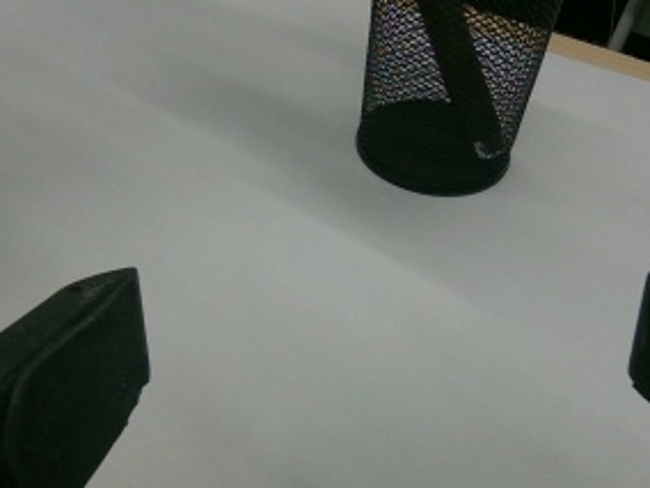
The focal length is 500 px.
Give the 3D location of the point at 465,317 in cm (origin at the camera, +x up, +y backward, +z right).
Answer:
(-2.9, -19.5, 5.6)

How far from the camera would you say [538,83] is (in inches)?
13.12

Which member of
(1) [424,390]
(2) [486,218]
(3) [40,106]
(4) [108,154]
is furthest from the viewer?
(3) [40,106]

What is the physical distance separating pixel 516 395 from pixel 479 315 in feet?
0.116

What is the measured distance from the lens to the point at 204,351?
181 mm

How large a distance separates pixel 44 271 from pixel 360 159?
156 mm

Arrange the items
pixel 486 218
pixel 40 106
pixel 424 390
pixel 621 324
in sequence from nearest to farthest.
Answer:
pixel 424 390, pixel 621 324, pixel 486 218, pixel 40 106

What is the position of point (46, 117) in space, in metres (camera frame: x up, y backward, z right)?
(0.070, -0.282, -0.154)

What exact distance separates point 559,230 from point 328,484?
160 millimetres

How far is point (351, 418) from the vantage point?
0.165 m

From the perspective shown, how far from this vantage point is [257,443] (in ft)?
0.517

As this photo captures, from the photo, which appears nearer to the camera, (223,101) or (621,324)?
(621,324)

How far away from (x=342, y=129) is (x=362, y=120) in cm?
2.8

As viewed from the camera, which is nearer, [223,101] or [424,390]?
[424,390]

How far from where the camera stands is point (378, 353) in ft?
0.598

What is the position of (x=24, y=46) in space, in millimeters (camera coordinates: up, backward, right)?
(131, -339, -200)

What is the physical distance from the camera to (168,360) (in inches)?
6.99

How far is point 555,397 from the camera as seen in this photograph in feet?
0.563

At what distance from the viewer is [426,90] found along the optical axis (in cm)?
21.1

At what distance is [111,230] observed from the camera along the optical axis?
0.729 feet

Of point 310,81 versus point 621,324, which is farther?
point 310,81

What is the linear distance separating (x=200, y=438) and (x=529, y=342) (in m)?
0.124

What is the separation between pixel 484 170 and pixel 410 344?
0.106 metres
